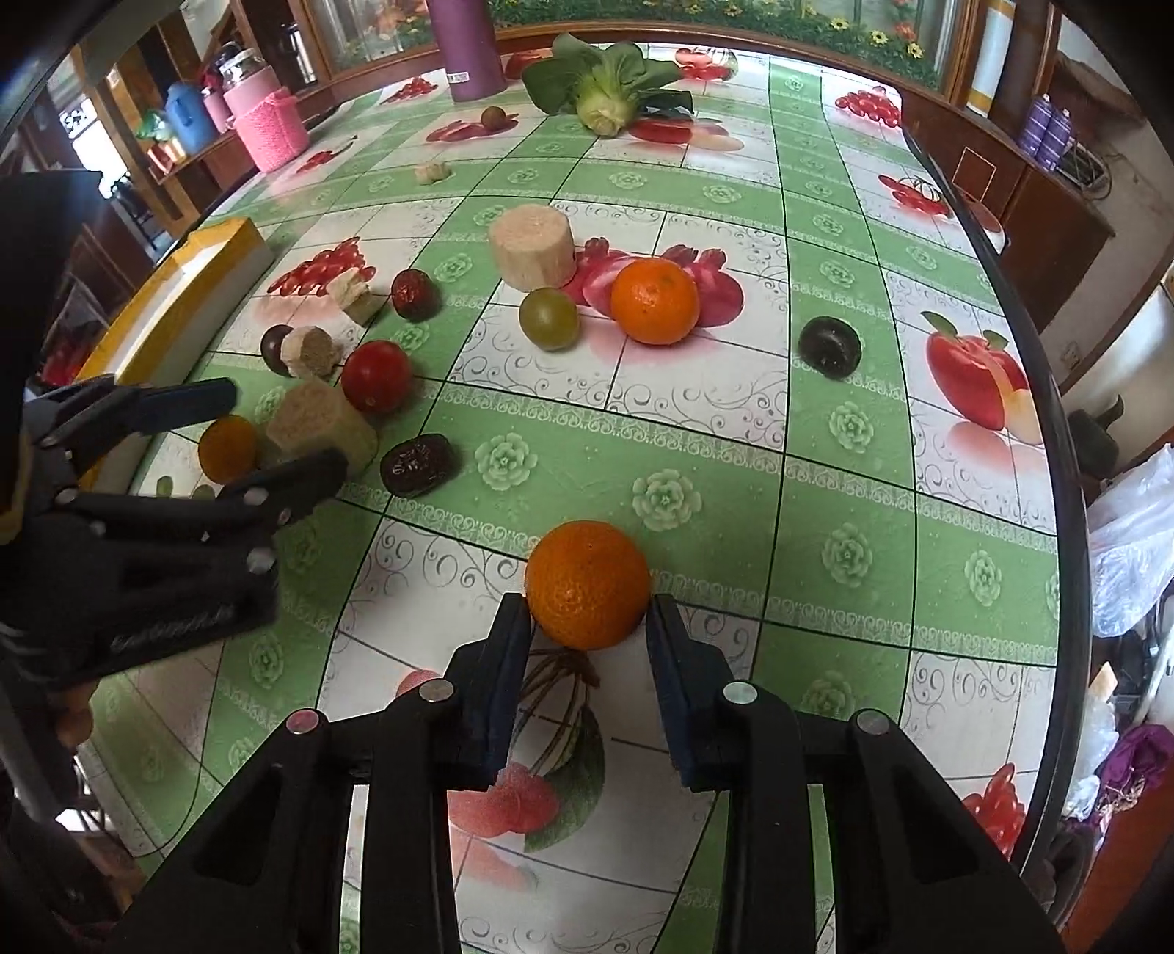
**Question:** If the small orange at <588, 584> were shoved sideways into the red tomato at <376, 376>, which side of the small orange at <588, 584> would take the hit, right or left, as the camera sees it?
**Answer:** left

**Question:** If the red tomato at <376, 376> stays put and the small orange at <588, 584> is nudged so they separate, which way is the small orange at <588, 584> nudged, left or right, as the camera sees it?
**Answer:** right

